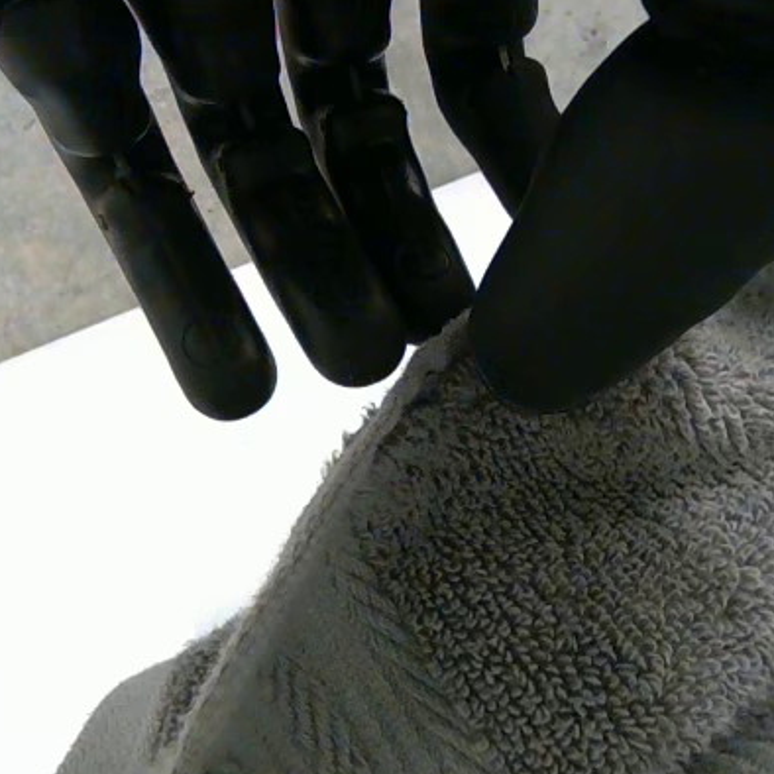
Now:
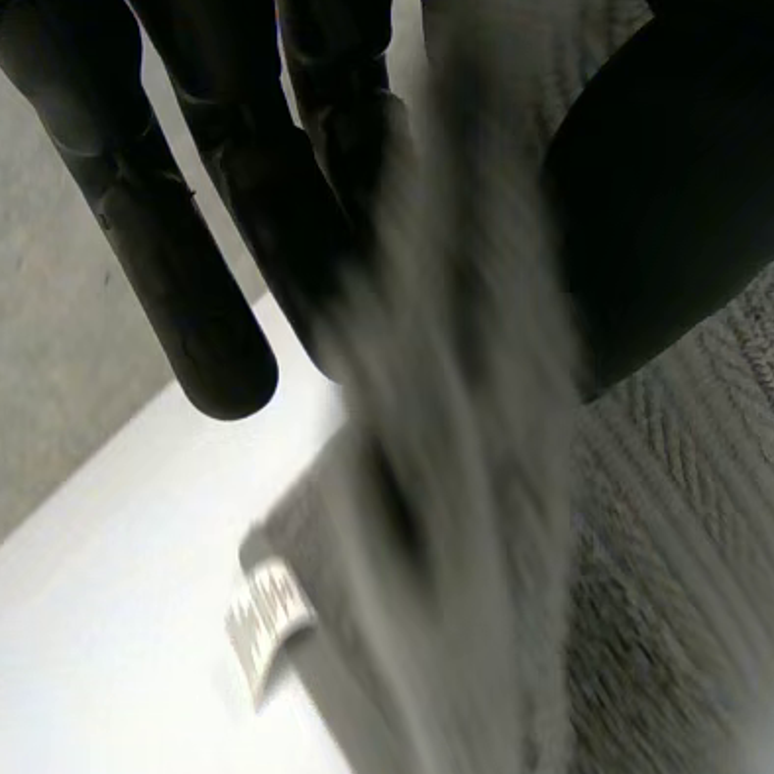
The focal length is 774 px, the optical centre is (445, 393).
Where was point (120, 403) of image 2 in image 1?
[84, 306]
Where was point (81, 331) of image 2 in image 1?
[70, 217]
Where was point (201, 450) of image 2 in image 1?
[117, 393]
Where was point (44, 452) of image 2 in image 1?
out of view
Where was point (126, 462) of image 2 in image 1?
[54, 370]
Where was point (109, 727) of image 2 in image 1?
out of view
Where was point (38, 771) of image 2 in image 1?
out of view
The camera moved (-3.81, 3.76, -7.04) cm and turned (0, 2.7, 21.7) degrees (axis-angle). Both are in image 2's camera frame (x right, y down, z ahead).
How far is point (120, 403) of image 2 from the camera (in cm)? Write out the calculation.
In image 1: (84, 306)
Lens distortion: small
Without the rotation = (84, 306) rotated by (0, -2.7, -21.7) degrees = (33, 454)
Disparity in x = 33 - 120 = -87 px
Pixels from centre = 33 - 445 = -412 px
Depth = (focal length * move right - pixels from centre * move ahead) / disparity = (774 * (-3.81) - (-412) * (-7.04)) / (-87) = (-2948.94 - 2900.48) / (-87) = -5849.42 / (-87) = 67.2 cm
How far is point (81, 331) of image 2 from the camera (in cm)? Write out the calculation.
In image 1: (70, 217)
Lens distortion: small
Without the rotation = (70, 217) rotated by (0, -2.7, -21.7) degrees = (-15, 374)
Disparity in x = -15 - 81 = -96 px
Pixels from centre = -15 - 445 = -460 px
Depth = (focal length * move right - pixels from centre * move ahead) / disparity = (774 * (-3.81) - (-460) * (-7.04)) / (-96) = (-2948.94 - 3238.4) / (-96) = -6187.34 / (-96) = 64.5 cm
